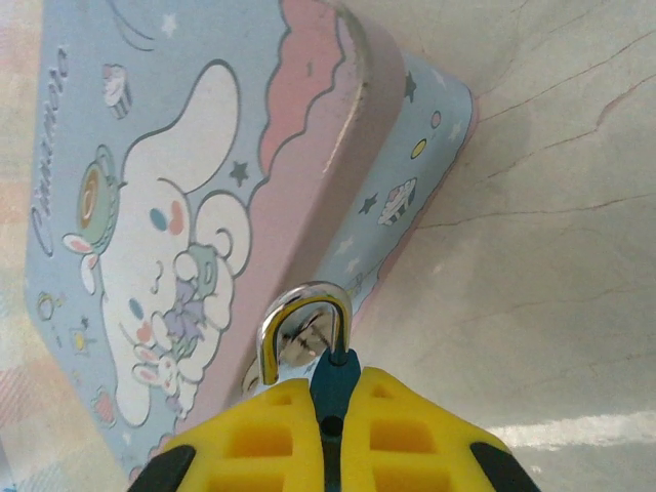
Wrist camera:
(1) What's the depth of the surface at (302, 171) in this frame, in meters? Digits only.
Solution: 0.080
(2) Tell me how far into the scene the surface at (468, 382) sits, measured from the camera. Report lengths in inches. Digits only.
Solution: 5.7
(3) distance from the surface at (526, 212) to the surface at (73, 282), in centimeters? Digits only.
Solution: 16.4
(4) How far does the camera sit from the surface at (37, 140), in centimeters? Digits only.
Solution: 15.2
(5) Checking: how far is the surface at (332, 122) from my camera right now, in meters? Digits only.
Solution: 0.074
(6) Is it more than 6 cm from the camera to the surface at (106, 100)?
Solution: yes
